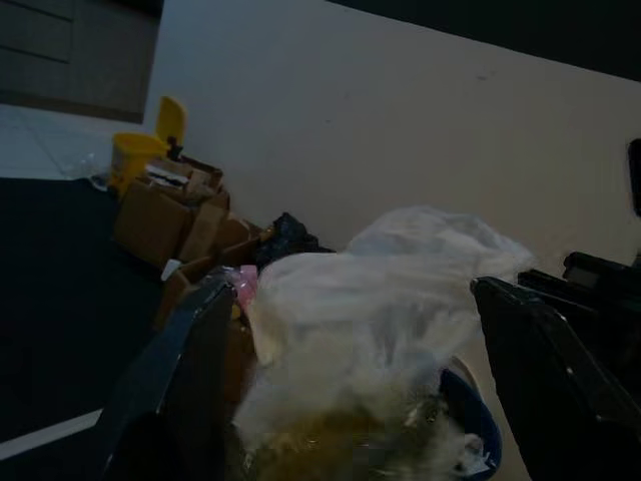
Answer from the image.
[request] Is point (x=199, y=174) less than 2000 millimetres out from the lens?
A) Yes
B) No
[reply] A) Yes
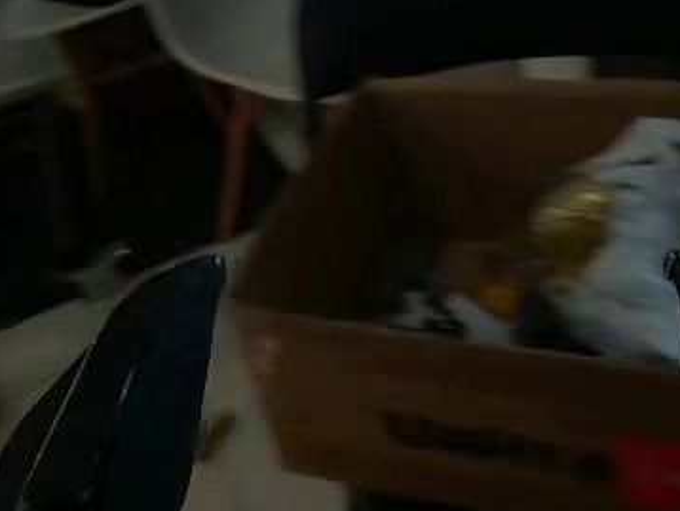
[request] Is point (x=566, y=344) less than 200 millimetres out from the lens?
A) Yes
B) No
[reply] B) No
